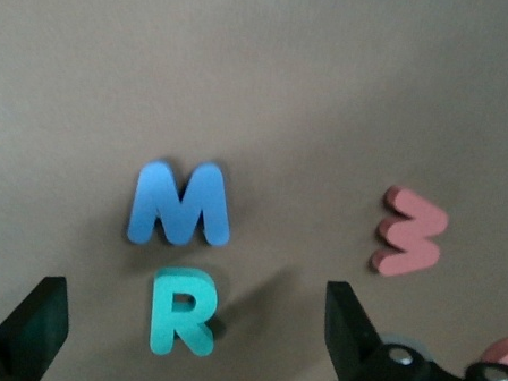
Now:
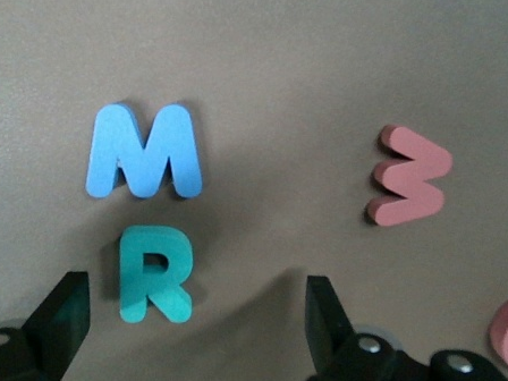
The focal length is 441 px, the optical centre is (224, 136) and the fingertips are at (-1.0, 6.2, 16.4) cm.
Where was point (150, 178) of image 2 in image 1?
[184, 228]
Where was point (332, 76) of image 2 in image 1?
[346, 142]
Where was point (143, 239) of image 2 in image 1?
[173, 281]
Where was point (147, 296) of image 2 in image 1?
[175, 331]
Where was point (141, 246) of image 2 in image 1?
[171, 287]
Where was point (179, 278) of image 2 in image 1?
[204, 316]
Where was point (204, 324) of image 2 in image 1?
[224, 358]
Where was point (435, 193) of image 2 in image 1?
[432, 248]
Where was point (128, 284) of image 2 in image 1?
[158, 319]
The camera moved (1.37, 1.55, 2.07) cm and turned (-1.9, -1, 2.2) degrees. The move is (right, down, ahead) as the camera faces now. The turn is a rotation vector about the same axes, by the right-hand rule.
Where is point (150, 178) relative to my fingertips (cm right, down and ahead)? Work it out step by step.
Match in image 1: (184, 228)
Lens distortion: small
Corrected for the turn = (184, 228) rotated by (1.9, 1, -2.2) degrees = (195, 214)
Disparity in x = 195 - 150 = 45 px
Pixels from centre = 195 - 224 = -29 px
Depth = (focal length * move right - pixels from centre * move ahead) / disparity = (441 * 1.37 - (-29) * 2.07) / 45 = (604.17 - (-60.03)) / 45 = 664.2 / 45 = 14.8 cm
Right of the camera = (x - centre x) * depth / focal length = (150 - 224) * 14.8 / 441 = -2.5 cm
Down from the camera = (y - centre y) * depth / focal length = (178 - 136) * 14.8 / 441 = 1.4 cm
Offset = (right, down, depth) - fingertips = (-2.5, 1.4, 14.8) - (-1.0, 6.2, 16.4) = (-1.5, -4.8, -1.6) cm
Between the fingers? no
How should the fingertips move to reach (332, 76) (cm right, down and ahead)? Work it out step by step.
Match in image 1: (346, 142)
Lens distortion: small
Corrected for the turn = (346, 142) rotated by (1.9, 1, -2.2) degrees = (354, 123)
Disparity in y = 123 - 76 = 47 px
Pixels from centre = 123 - 136 = -13 px
Depth = (focal length * move down - pixels from centre * move ahead) / disparity = (441 * 1.55 - (-13) * 2.07) / 47 = (683.55 - (-26.91)) / 47 = 710.46 / 47 = 15.1 cm
Right of the camera = (x - centre x) * depth / focal length = (332 - 224) * 15.1 / 441 = 3.7 cm
Down from the camera = (y - centre y) * depth / focal length = (76 - 136) * 15.1 / 441 = -2.1 cm
Offset = (right, down, depth) - fingertips = (3.7, -2.1, 15.1) - (-1.0, 6.2, 16.4) = (4.7, -8.3, -1.3) cm
Between the fingers? no
